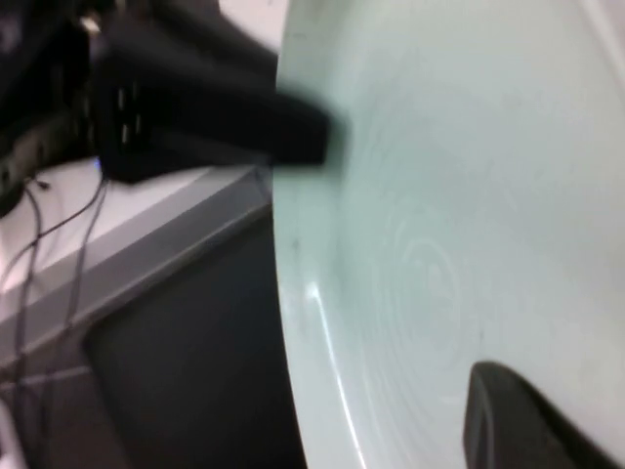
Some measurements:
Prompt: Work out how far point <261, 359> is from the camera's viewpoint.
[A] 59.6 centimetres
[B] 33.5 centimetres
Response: [A]

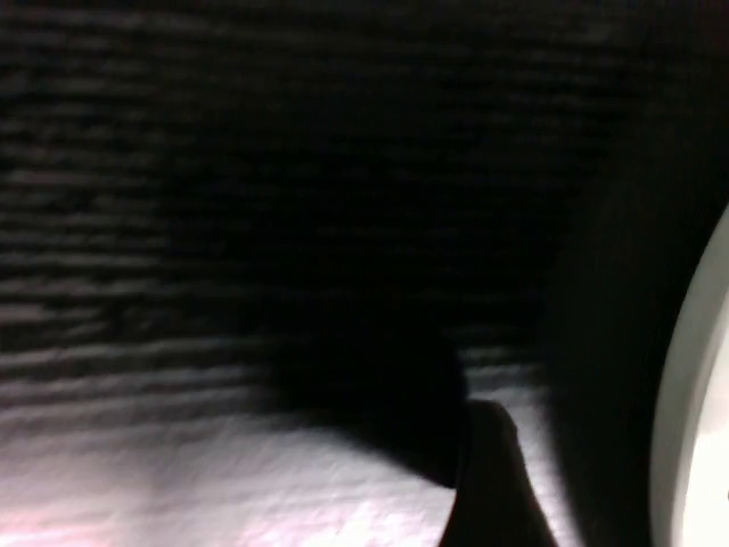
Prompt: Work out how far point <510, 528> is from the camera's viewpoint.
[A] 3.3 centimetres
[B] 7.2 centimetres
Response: [B]

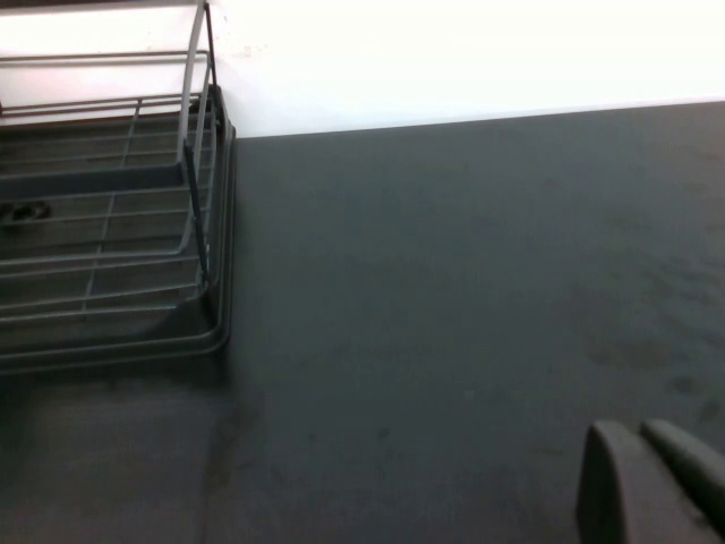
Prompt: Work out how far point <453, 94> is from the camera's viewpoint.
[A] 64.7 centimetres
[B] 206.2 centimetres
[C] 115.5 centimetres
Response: [A]

